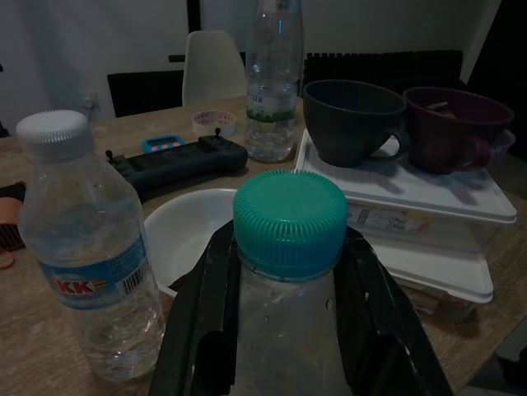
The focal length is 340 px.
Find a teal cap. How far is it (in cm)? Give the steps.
Location: (290, 212)
Edge pixels: (234, 225), (346, 225)
Apparent size = 346 − 234 = 112 px
Actual size ≈ 2.5 cm
Depth = focal length × actual size ÷ apparent size = 340 × 2.5 ÷ 112 = 7.6 cm
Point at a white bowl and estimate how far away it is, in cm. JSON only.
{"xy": [179, 227], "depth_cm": 35.6}
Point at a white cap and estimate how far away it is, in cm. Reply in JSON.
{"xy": [58, 135], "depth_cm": 14.8}
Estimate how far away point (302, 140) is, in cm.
38.2
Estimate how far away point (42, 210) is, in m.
0.16
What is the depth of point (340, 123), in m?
0.30
